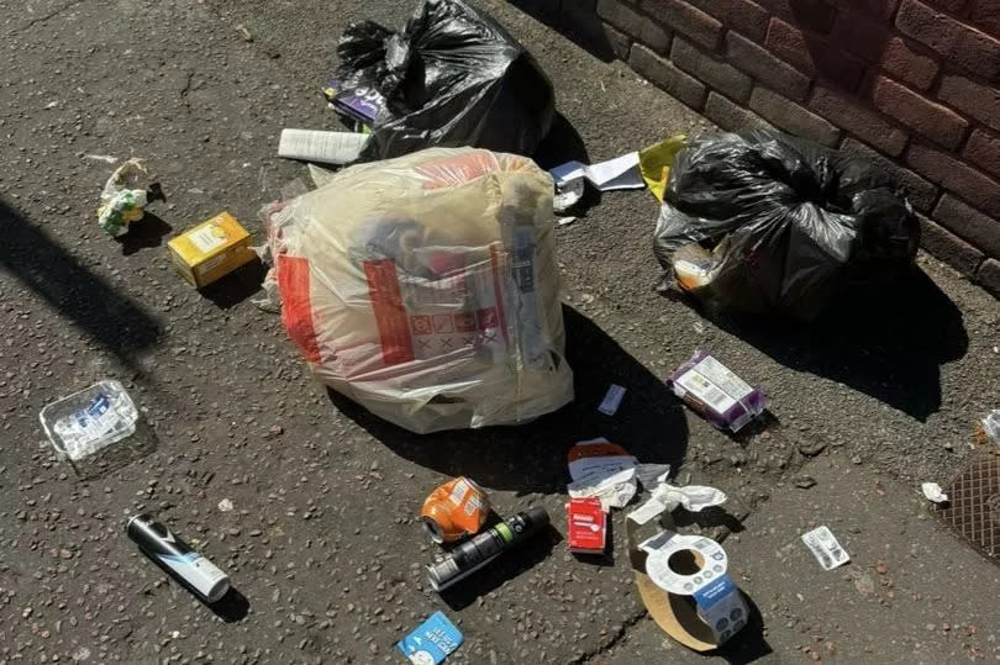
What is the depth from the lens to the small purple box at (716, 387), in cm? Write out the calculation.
Edges: (680, 366), (753, 420)
Actual size parallel to the image plane ≈ 28.2 cm
Size in the image = sqrt((753 - 680)^2 + (420 - 366)^2) = 91 px
Focal length ≈ 930 px
Depth = focal length * actual size / size in the image = 930 * 28.2 / 91 = 288.2 cm
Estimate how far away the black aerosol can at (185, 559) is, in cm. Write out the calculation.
Edges: (129, 519), (225, 596)
Actual size parallel to the image plane ≈ 32.9 cm
Size in the image = sqrt((225 - 129)^2 + (596 - 519)^2) = 123 px
Depth = focal length * actual size / size in the image = 930 * 32.9 / 123 = 248.8 cm
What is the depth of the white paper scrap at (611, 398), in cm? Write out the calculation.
Edges: (620, 385), (604, 414)
Actual size parallel to the image plane ≈ 10.4 cm
Size in the image = sqrt((620 - 604)^2 + (414 - 385)^2) = 33 px
Depth = focal length * actual size / size in the image = 930 * 10.4 / 33 = 293.1 cm
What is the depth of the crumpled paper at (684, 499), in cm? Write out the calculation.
Edges: (626, 516), (725, 494)
Actual size parallel to the image plane ≈ 29.2 cm
Size in the image = sqrt((725 - 626)^2 + (516 - 494)^2) = 101 px
Depth = focal length * actual size / size in the image = 930 * 29.2 / 101 = 268.9 cm
